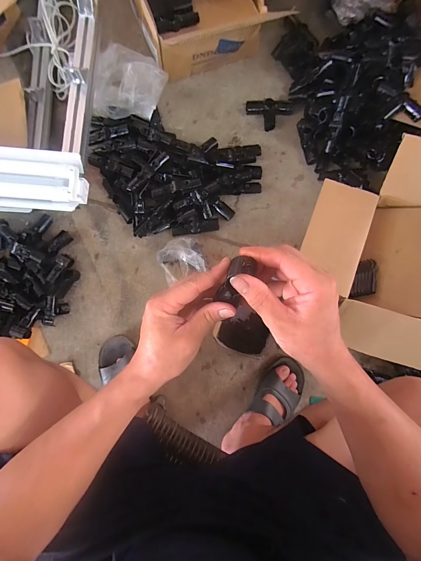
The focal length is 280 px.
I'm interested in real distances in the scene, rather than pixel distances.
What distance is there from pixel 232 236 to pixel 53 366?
0.530 m

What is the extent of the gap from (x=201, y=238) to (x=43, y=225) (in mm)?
419

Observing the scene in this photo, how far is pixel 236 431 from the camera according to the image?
63.9 centimetres

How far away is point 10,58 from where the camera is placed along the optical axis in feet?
2.728

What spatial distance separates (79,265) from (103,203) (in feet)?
0.608

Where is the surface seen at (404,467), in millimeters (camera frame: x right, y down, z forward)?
(188, 181, 266)

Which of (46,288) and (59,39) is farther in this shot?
(59,39)

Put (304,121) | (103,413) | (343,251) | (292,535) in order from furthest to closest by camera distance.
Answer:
(304,121) → (343,251) → (292,535) → (103,413)

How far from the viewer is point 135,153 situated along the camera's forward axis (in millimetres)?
765

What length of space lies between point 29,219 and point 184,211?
43.6 centimetres

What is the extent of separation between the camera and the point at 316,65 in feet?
2.560

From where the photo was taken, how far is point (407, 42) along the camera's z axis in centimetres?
71.5

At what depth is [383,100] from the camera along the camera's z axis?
0.732 metres

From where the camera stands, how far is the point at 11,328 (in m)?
0.681

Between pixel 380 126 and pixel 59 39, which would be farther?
pixel 59 39

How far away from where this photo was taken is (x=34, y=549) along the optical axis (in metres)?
0.288

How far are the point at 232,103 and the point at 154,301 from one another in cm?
79.2

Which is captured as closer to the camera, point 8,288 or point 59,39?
point 8,288

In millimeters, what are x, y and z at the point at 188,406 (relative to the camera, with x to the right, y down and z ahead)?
(-58, 326, 713)

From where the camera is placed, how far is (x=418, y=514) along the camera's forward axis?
0.844 ft

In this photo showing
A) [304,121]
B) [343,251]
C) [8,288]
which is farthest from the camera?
[304,121]

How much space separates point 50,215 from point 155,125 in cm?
39.2

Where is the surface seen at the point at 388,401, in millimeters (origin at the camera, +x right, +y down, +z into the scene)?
(186, 126, 287)
